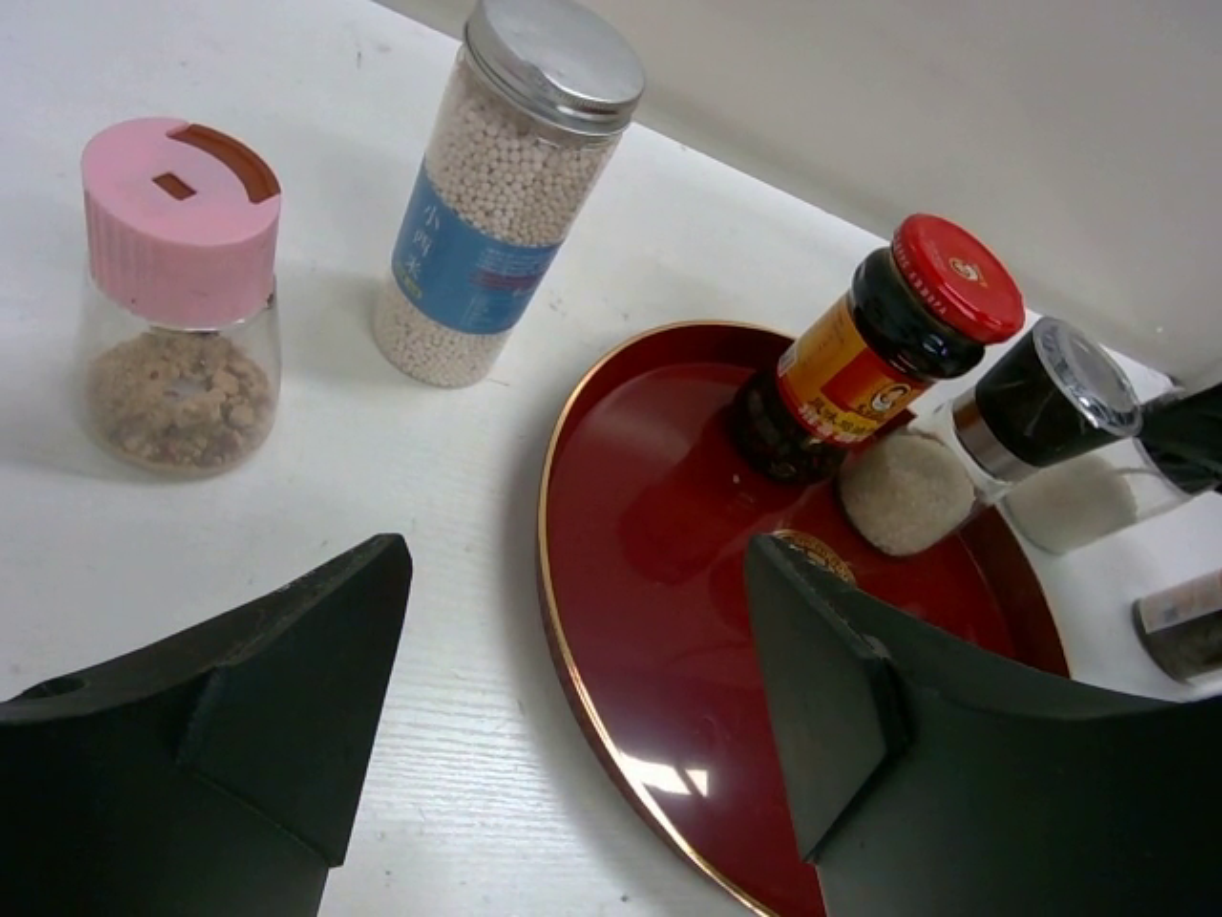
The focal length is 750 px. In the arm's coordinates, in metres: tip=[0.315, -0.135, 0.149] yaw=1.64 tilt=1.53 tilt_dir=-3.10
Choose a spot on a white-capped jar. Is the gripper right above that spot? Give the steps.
White-capped jar: at (545, 86)
Where the gripper would land: (396, 737)
Error right in the image ≈ -0.019 m (measured parallel to the ground, though from here the point appears right of the landing spot)
Error up in the image ≈ 0.145 m
Image right, in the arm's axes = (cos(yaw), sin(yaw)) = (cos(1.64), sin(1.64)) = (-0.069, 0.998)
Image up, in the arm's axes = (-sin(yaw), cos(yaw)) = (-0.998, -0.069)
Move = error right × image right + error up × image up = -0.019 × (-0.069, 0.998) + 0.145 × (-0.998, -0.069) = (-0.143, -0.029) m
Target = tip + move = (0.315, -0.135) + (-0.143, -0.029) = (0.172, -0.164) m
Distance to move = √((-0.143)² + (-0.029)²) = 0.146 m
Lined up (within 0.02 m)? 0.146 ≥ 0.02, so no
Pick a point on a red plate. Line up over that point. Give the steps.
Red plate: at (652, 505)
Where the gripper would land: (396, 737)
Error right in the image ≈ 0.098 m
Error up in the image ≈ 0.116 m
Image right, in the arm's axes = (cos(yaw), sin(yaw)) = (cos(1.64), sin(1.64)) = (-0.069, 0.998)
Image up, in the arm's axes = (-sin(yaw), cos(yaw)) = (-0.998, -0.069)
Move = error right × image right + error up × image up = 0.098 × (-0.069, 0.998) + 0.116 × (-0.998, -0.069) = (-0.123, 0.090) m
Target = tip + move = (0.315, -0.135) + (-0.123, 0.090) = (0.192, -0.045) m
Distance to move = √((-0.123)² + 0.090²) = 0.152 m
Lined up before the move (within 0.02 m)? 0.152 ≥ 0.02, so no
